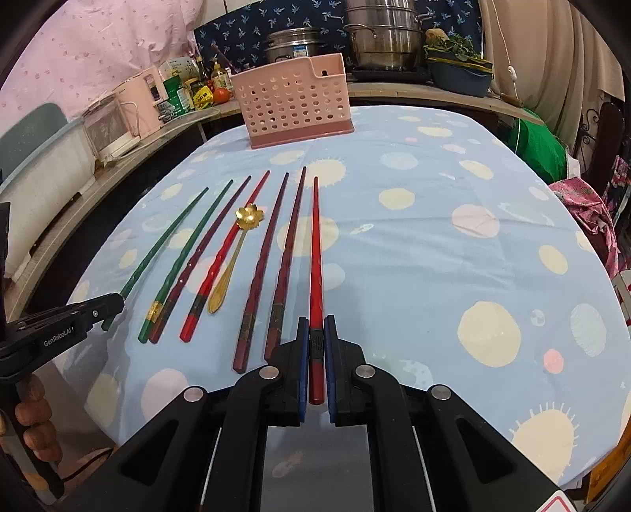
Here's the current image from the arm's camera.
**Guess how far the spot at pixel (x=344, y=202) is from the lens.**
approximately 23.1cm

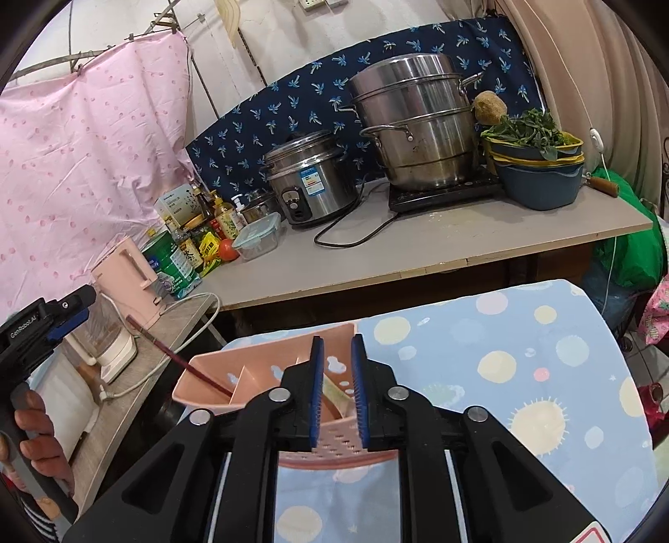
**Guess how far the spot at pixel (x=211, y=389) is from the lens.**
approximately 24.0cm

